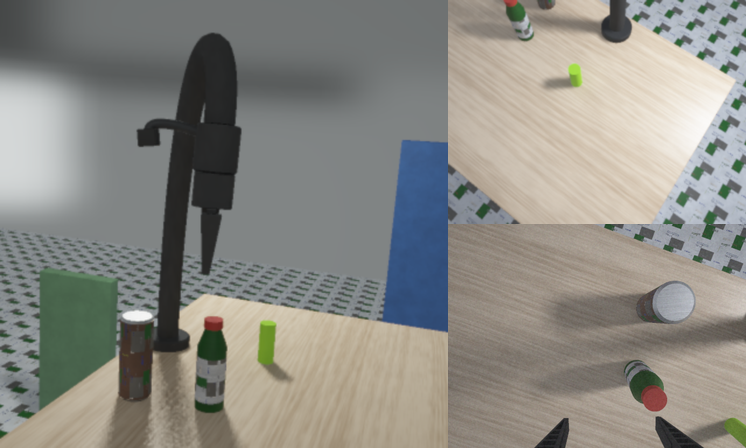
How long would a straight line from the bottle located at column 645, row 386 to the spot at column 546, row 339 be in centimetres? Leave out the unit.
21.0

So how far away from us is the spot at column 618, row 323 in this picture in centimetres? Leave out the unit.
39.9

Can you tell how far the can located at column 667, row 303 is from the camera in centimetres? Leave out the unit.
26.2

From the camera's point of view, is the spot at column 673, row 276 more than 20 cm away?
Yep.

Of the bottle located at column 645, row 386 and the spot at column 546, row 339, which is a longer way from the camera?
spot at column 546, row 339

